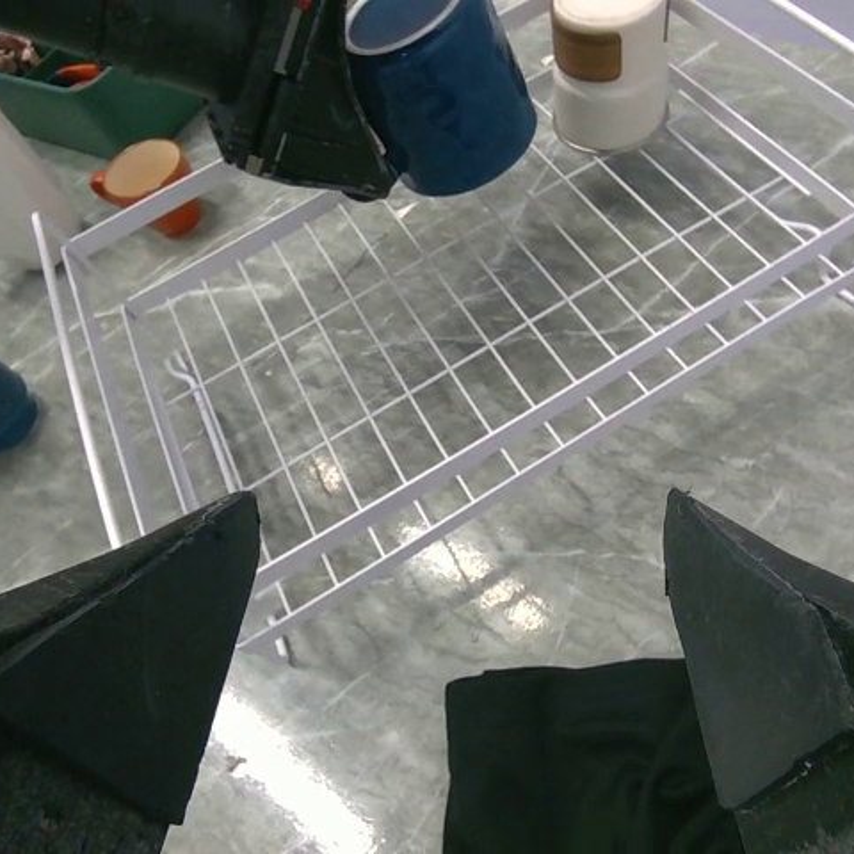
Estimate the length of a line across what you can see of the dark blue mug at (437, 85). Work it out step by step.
Real span ≈ 8.1 cm
Edges: (367, 115), (512, 55)
Span in pixels = √((512 - 367)² + (115 - 55)²) = 157 px
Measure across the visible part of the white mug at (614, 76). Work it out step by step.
Real span ≈ 6.9 cm
Edges: (554, 76), (668, 76)
Span in pixels = 668 - 554 = 114 px
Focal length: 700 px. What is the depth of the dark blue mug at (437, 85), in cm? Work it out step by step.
Distance = focal length × real span / span in pixels = 700 × 8.1 / 157 = 36.1 cm
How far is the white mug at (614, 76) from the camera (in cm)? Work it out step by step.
Distance = focal length × real span / span in pixels = 700 × 6.9 / 114 = 42.4 cm
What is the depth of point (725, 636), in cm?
10.9
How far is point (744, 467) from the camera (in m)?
0.381
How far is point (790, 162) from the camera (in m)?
0.432
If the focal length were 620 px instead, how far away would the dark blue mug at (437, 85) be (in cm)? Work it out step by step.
Distance = focal length × real span / span in pixels = 620 × 8.1 / 157 = 32.0 cm
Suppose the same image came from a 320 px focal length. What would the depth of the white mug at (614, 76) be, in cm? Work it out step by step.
Distance = focal length × real span / span in pixels = 320 × 6.9 / 114 = 19.4 cm
